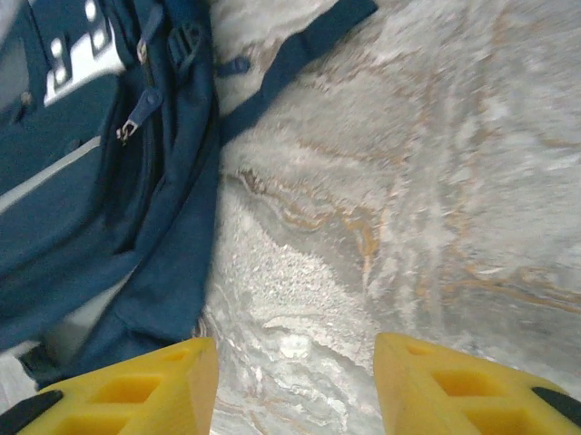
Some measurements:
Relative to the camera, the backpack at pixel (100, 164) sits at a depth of 9.8 in.
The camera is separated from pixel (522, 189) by 6.5 in.
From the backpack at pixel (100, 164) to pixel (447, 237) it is 9.1 in.
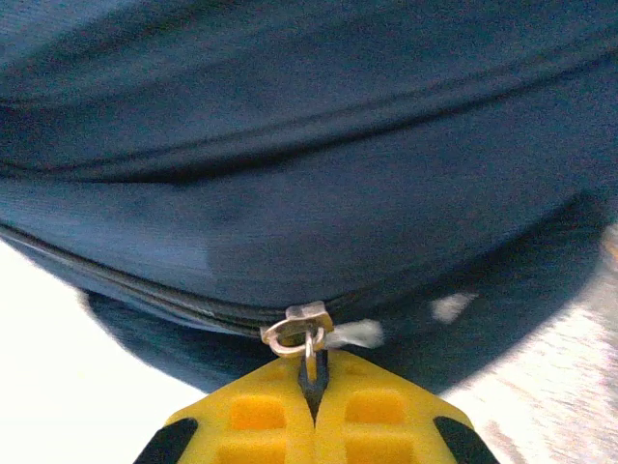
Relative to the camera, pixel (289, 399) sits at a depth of 2.8 in.
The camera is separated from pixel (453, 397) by 5.7 in.
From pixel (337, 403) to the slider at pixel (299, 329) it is 1.0 in.
